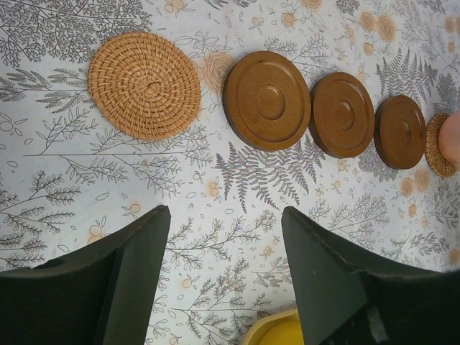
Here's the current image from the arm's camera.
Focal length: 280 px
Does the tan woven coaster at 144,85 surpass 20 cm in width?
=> no
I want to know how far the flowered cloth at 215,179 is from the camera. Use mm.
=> 286
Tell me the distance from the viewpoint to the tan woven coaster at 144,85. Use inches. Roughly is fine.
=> 10
